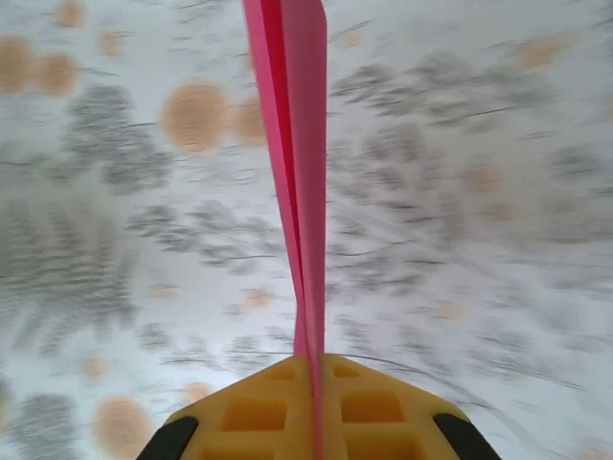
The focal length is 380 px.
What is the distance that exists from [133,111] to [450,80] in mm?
183

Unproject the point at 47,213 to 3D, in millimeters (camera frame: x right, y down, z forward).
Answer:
(-171, -11, 241)

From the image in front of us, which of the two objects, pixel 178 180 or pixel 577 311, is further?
pixel 178 180

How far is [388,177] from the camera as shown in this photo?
0.19 m

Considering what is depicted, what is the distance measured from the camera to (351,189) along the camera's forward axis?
0.642 ft

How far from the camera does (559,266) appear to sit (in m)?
0.17

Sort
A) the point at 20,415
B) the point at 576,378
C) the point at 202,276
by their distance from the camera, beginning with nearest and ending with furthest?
the point at 576,378 < the point at 202,276 < the point at 20,415

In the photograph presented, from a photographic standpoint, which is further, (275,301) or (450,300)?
(275,301)

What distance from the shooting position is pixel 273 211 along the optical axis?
0.21 m

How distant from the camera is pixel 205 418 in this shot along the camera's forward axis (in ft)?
0.20

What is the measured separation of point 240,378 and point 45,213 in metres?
0.17

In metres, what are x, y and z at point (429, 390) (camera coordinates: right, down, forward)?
(0.060, 0.080, 0.186)

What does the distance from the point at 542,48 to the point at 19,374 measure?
0.36m

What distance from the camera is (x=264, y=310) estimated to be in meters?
0.21

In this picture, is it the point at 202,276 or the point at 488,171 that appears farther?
the point at 202,276

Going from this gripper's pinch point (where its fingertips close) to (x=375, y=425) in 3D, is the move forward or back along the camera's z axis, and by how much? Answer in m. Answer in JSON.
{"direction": "back", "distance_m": 0.034}

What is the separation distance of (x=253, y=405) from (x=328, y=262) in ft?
0.43

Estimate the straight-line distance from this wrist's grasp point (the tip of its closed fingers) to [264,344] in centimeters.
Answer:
11.9

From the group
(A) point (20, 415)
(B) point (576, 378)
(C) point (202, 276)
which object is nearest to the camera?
(B) point (576, 378)

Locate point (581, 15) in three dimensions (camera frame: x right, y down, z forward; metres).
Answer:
(0.126, -0.099, 0.172)

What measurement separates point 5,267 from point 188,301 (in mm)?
139

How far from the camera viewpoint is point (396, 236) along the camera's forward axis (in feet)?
0.62

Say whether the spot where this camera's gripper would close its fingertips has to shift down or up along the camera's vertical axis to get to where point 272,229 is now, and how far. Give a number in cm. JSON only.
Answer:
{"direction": "up", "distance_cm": 3.6}

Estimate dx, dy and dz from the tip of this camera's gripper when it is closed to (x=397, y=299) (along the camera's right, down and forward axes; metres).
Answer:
(0.043, 0.000, 0.097)

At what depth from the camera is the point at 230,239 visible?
211 mm

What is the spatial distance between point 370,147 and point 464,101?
5.0 centimetres

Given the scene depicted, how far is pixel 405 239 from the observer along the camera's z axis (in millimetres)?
189
